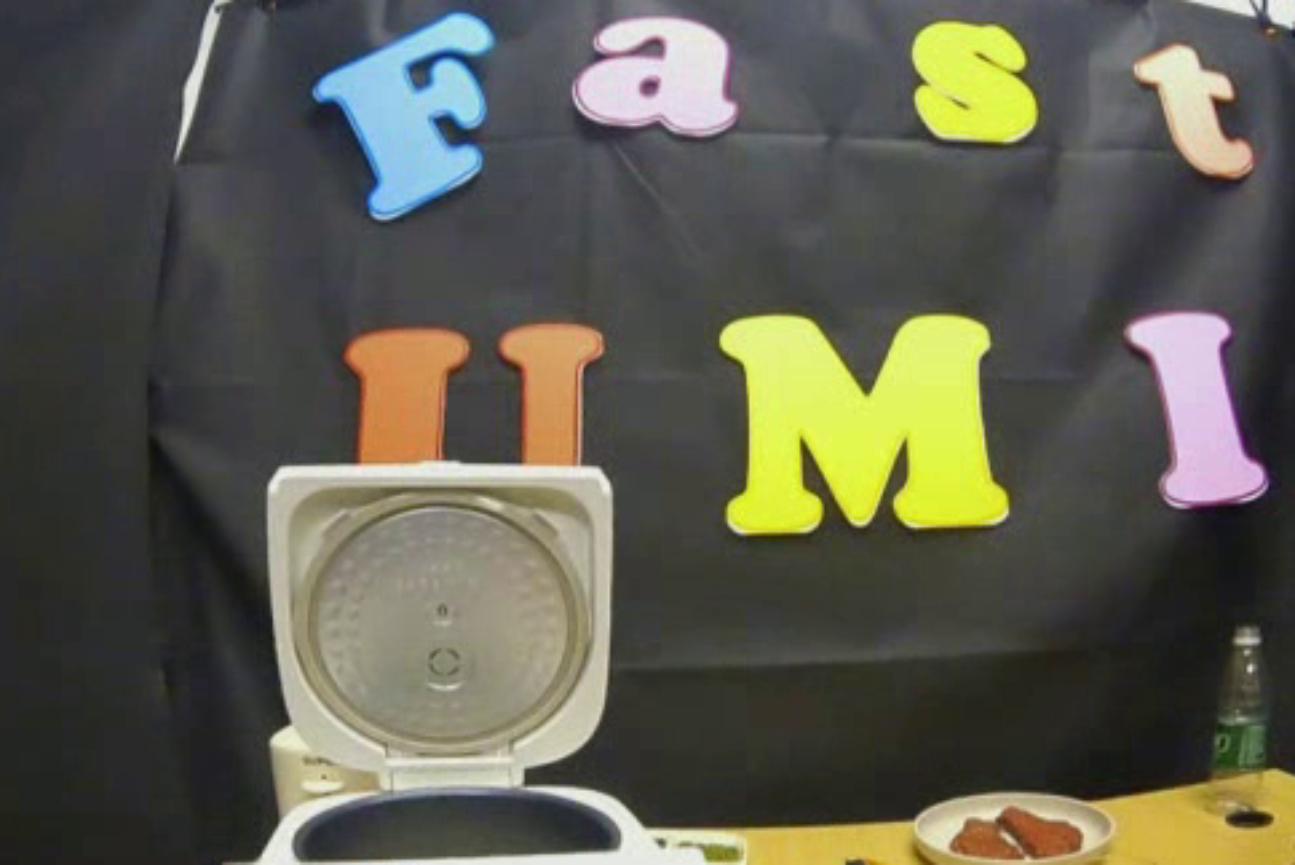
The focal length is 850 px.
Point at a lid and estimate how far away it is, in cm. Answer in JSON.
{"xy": [440, 563], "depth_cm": 53.9}
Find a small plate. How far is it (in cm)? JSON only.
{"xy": [964, 810], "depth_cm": 77.5}
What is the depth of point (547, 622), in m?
0.564
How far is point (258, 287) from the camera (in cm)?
98.2
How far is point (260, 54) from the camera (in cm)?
100.1
